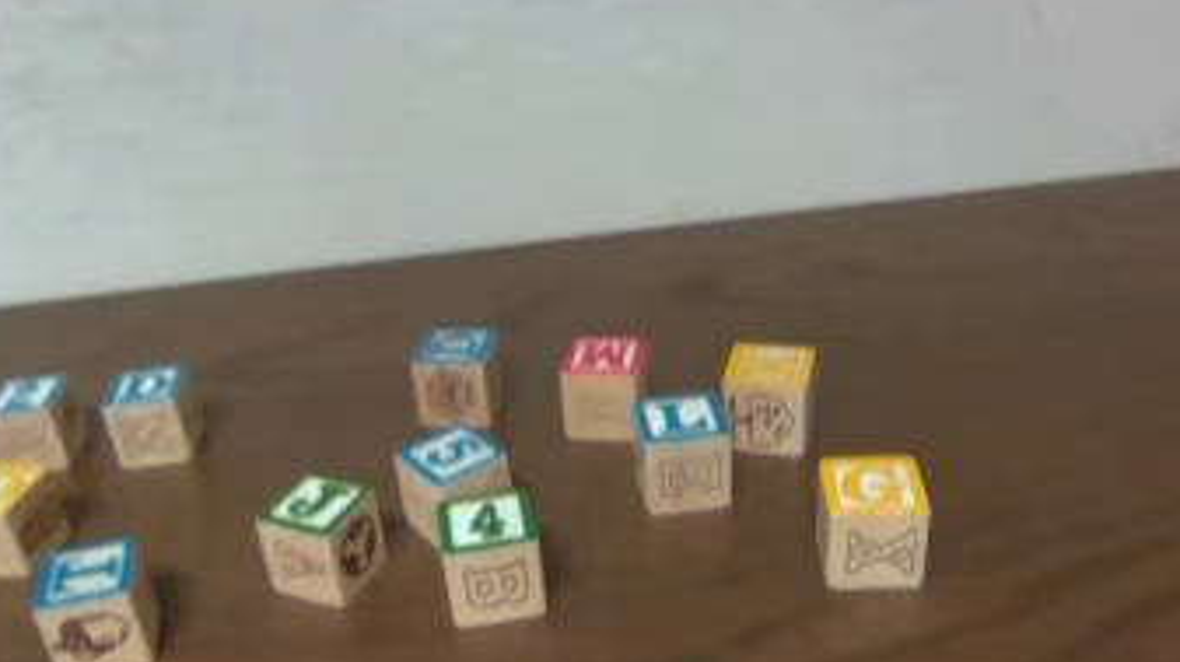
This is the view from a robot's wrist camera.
estimated width of the block seen at (877,509) - 3 cm.
the wooden cube seen at (323,520) width, estimated - 4 cm.
the wooden cube seen at (323,520) distance from viewpoint - 37 cm.
